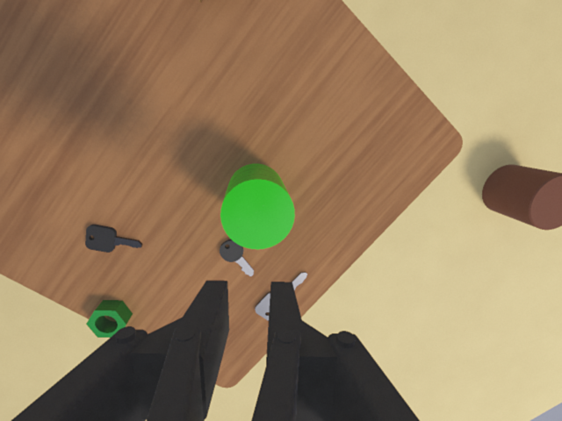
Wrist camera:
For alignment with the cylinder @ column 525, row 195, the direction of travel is right.
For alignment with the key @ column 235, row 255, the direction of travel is left.
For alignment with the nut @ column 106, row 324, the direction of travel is left.
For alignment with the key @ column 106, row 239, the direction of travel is left.
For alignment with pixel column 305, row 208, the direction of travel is right.
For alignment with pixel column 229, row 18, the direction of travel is left.
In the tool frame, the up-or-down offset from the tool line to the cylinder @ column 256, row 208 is 20 mm up.
